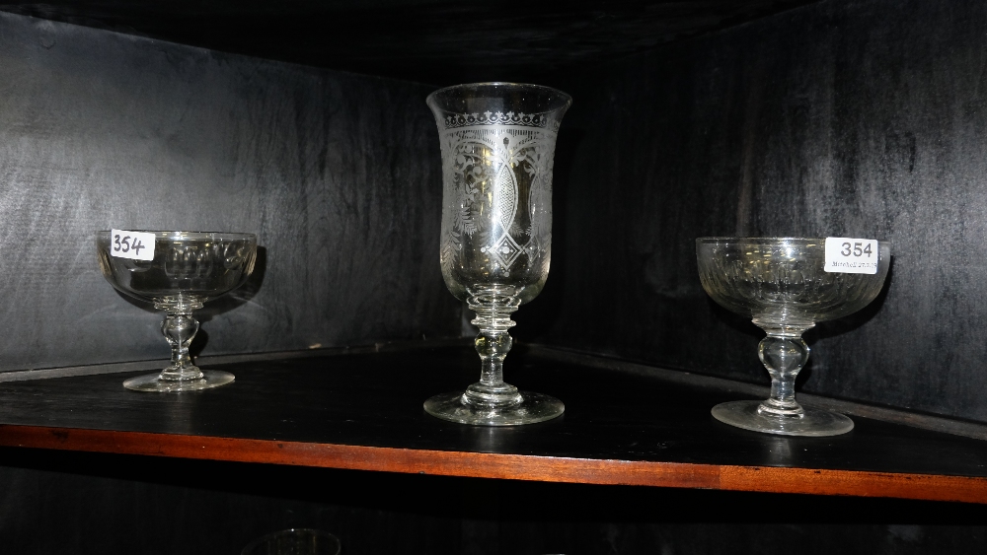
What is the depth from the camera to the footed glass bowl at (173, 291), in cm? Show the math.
Opposite edges: (176, 231), (176, 392)
Physical size across the line of sight ≈ 18.8 cm
Size in pixels = 392 - 231 = 161 px
Focal length ≈ 730 px
Distance = focal length * physical size / size in pixels = 730 * 18.8 / 161 = 85.2 cm
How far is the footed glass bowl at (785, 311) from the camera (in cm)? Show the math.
Opposite edges: (792, 237), (792, 436)
Physical size across the line of sight ≈ 19.4 cm
Size in pixels = 436 - 237 = 199 px
Distance = focal length * physical size / size in pixels = 730 * 19.4 / 199 = 71.2 cm
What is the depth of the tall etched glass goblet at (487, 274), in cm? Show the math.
Opposite edges: (500, 82), (493, 425)
Physical size across the line of sight ≈ 34.2 cm
Size in pixels = sqrt((500 - 493)^2 + (425 - 82)^2) = 343 px
Distance = focal length * physical size / size in pixels = 730 * 34.2 / 343 = 72.8 cm
